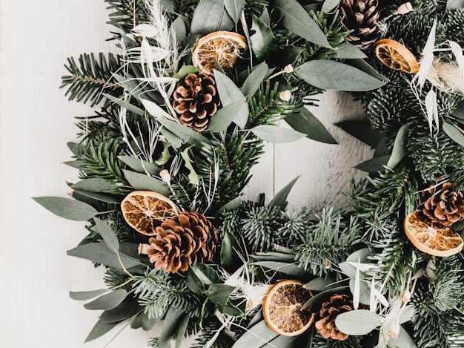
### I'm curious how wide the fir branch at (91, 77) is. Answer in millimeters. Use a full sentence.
A gripper closing on the fir branch at (91, 77) needs an opening of about 46 millimeters.

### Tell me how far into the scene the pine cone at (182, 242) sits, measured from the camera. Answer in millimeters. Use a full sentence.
The pine cone at (182, 242) appears at a camera distance of 596 millimeters.

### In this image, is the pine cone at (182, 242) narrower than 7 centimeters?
yes

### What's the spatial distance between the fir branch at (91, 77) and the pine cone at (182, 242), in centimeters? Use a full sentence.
The distance of the fir branch at (91, 77) from the pine cone at (182, 242) is about 18.0 centimeters.

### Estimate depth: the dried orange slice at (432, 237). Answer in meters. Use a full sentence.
Along the camera's viewing axis, the dried orange slice at (432, 237) is 0.613 meters out.

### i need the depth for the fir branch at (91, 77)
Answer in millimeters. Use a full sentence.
In camera coordinates, the fir branch at (91, 77) has a depth of 647 millimeters.

